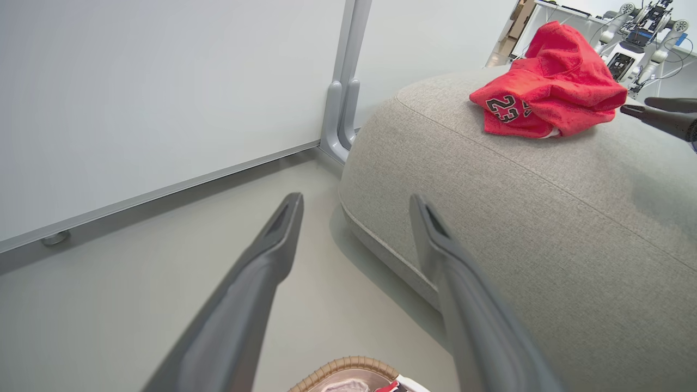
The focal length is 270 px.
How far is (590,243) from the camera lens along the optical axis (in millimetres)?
264

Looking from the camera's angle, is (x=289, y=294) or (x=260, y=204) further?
(x=260, y=204)

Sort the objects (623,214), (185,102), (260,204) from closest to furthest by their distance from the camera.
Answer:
(623,214), (185,102), (260,204)

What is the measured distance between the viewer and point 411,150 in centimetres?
35.8

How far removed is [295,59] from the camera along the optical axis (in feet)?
1.70

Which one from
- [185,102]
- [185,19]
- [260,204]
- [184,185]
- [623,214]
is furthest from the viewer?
[260,204]

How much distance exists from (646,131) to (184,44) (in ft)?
2.39

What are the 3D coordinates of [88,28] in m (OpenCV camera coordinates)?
(-0.301, -0.182, 0.285)

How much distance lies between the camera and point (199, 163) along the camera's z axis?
1.620ft

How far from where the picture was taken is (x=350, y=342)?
0.42m

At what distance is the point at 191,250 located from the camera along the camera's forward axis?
472 mm

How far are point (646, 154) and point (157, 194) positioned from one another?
0.74 m

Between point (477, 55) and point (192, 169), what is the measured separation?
1205 millimetres

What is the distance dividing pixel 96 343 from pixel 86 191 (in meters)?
0.21

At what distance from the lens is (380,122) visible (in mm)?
393

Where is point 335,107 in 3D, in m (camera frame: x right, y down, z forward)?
(-0.034, -0.197, 0.661)

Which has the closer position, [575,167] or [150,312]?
[575,167]

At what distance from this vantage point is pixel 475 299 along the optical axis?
0.205ft

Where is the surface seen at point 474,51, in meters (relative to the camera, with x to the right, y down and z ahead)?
(0.522, -0.566, 1.104)

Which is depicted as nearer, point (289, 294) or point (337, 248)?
point (289, 294)

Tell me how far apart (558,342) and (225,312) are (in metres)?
0.39

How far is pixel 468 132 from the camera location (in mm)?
332

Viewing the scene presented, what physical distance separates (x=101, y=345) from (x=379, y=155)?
18.26 inches
